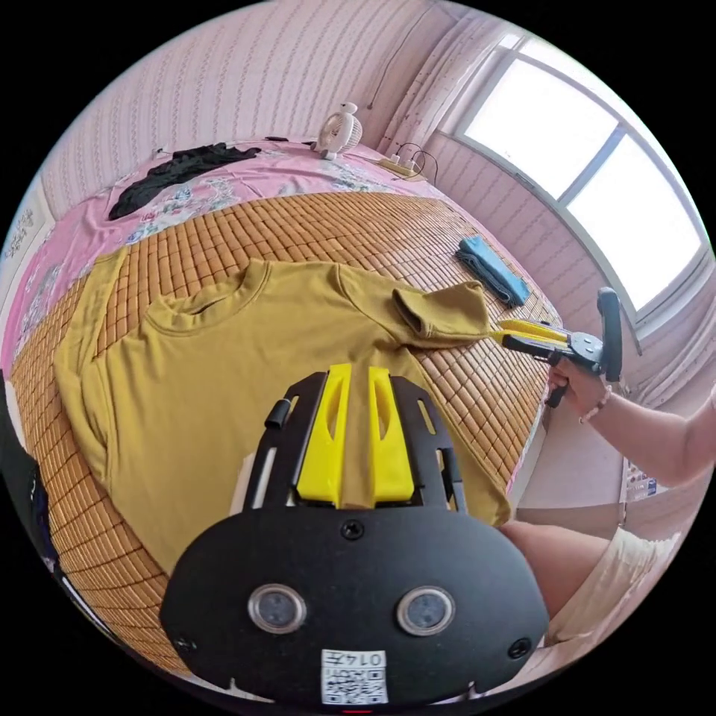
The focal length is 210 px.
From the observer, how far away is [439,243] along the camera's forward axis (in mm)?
558

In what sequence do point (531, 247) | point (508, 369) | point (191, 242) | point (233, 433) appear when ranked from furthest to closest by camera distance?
point (531, 247), point (508, 369), point (191, 242), point (233, 433)

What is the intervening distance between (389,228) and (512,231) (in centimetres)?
130.8

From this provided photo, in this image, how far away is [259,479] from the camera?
0.200 feet

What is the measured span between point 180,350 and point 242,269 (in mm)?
164

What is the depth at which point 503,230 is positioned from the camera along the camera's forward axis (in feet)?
3.727

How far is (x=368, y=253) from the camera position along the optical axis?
0.419 meters

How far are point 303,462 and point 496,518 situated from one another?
389 millimetres

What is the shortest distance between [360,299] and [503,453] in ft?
1.261

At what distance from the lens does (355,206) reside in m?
0.511

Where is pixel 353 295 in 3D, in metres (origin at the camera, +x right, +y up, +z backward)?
(-0.014, 0.118, -0.345)

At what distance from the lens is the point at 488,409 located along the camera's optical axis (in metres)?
0.345

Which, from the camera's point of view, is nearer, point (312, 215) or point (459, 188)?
point (312, 215)

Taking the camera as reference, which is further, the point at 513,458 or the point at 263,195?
the point at 263,195

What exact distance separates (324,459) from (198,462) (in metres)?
0.212

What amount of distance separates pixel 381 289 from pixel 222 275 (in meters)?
0.285

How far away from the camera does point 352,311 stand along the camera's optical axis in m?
0.330

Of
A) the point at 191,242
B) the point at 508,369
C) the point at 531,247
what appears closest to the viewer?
the point at 191,242

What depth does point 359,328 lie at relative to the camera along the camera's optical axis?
31.9 centimetres

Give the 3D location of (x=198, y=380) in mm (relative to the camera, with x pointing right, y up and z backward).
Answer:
(-200, -18, -211)

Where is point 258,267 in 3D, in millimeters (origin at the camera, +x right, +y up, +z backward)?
(-165, 156, -290)

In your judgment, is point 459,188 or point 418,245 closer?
point 418,245

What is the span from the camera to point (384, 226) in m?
0.498
